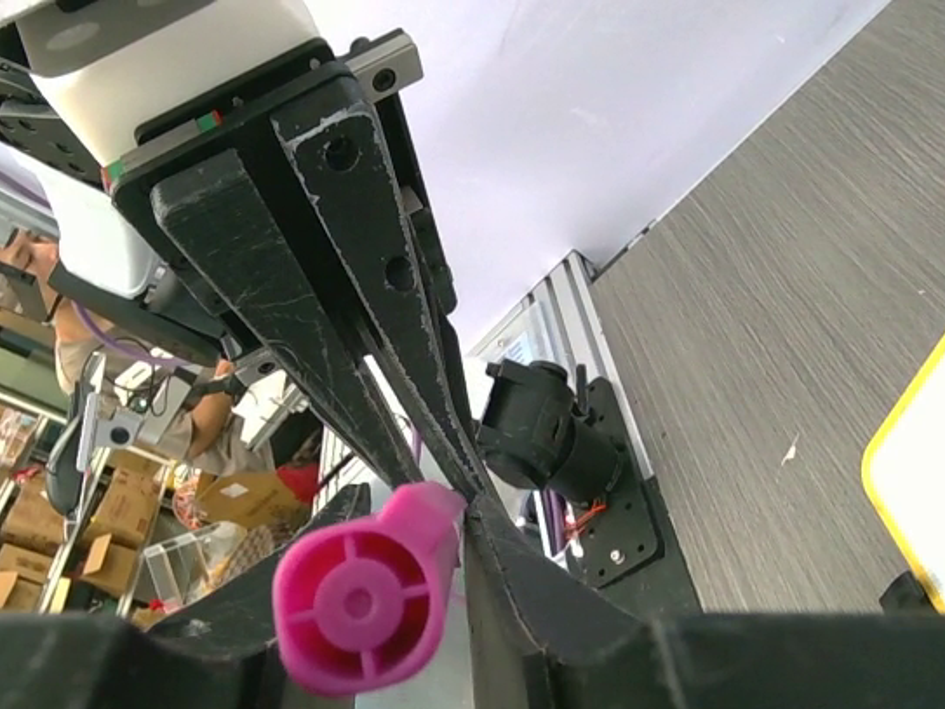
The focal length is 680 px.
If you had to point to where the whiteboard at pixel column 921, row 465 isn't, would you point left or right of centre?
left
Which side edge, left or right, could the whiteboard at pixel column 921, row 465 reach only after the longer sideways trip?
left
